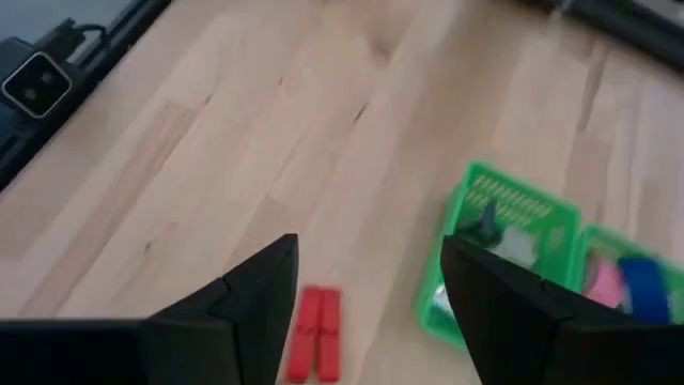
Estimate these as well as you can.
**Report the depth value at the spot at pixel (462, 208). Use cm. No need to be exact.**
34

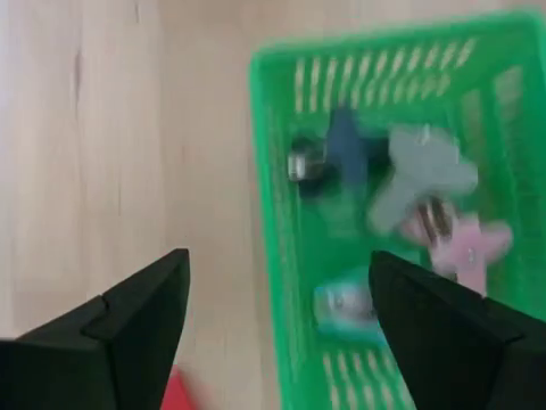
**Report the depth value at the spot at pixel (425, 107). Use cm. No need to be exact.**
20

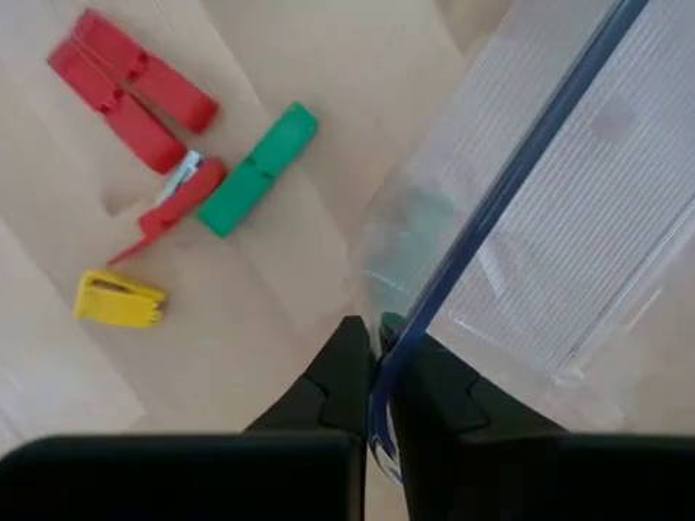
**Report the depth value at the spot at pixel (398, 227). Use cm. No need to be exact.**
24

